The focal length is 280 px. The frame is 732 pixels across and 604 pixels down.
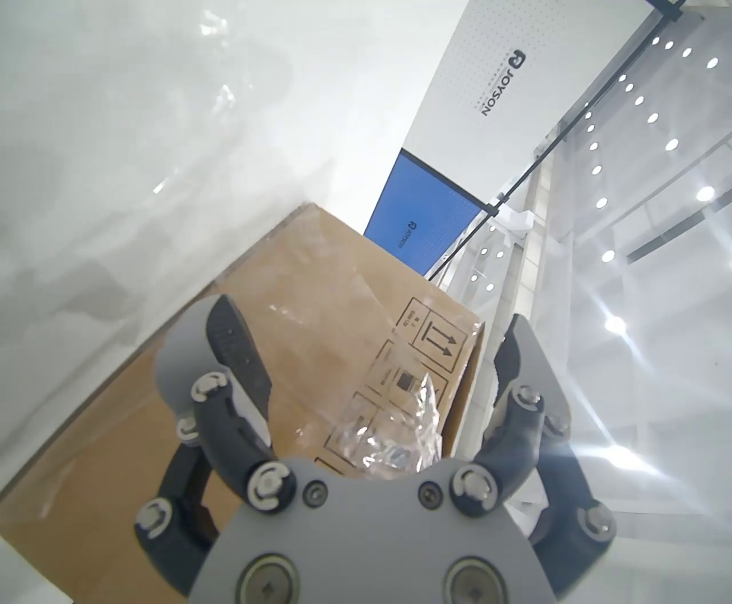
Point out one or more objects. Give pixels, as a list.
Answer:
- wrinkled clear film (142, 143)

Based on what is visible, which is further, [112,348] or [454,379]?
[454,379]

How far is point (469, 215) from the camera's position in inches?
94.49

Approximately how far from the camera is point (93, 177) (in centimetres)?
7.2

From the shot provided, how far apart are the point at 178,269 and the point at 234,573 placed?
121mm

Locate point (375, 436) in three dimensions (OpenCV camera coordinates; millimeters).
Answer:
(2, 71, 143)

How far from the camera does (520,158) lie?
6.409 ft

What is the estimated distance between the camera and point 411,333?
0.177m

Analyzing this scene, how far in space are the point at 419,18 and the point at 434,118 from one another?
2212mm

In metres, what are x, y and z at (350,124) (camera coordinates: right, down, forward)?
(-0.016, -0.127, 0.193)

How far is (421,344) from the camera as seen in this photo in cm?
17.7

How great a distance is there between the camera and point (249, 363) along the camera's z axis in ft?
0.327

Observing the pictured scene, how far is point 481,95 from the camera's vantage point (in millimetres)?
1798

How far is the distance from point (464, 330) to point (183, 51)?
193 mm

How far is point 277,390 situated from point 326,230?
0.114 metres

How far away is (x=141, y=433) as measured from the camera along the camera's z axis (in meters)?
0.109

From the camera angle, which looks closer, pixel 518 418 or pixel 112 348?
pixel 518 418
